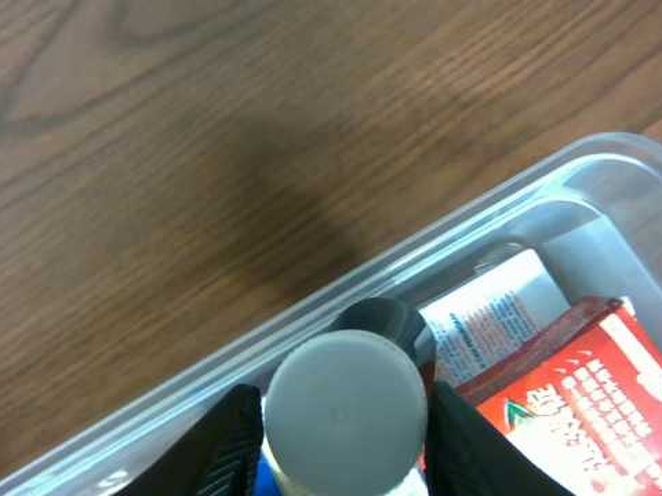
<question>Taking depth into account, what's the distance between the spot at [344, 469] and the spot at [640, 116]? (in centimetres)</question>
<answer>23.1 centimetres.</answer>
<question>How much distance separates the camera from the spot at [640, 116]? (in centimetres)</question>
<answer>21.9 centimetres.</answer>
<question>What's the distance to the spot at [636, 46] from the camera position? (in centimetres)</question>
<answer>22.4 centimetres.</answer>
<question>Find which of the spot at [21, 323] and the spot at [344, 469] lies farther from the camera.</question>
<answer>The spot at [21, 323].</answer>
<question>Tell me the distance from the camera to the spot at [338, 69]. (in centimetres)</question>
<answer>24.2 centimetres.</answer>
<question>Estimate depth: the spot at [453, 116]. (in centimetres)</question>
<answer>23.1 centimetres.</answer>
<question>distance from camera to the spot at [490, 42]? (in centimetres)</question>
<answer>23.4 centimetres.</answer>
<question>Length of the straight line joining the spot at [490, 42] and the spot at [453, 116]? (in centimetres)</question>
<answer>4.6 centimetres.</answer>
